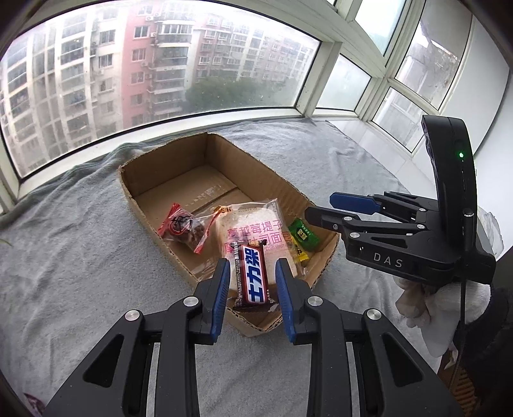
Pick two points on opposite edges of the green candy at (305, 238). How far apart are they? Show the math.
Actual span ≈ 5.1 cm
Endpoints: (291, 223), (316, 249)
Apparent span = sqrt((316 - 291)^2 + (249 - 223)^2) = 36 px
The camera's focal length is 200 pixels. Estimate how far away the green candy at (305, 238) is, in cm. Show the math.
Distance from the camera = focal length * actual span / apparent span = 200 * 5.1 / 36 = 28.3 cm
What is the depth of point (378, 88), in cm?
84.3
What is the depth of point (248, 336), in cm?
18.2
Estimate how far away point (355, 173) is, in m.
0.478
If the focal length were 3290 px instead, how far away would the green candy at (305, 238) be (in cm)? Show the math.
Distance from the camera = focal length * actual span / apparent span = 3290 * 5.1 / 36 = 466.1 cm
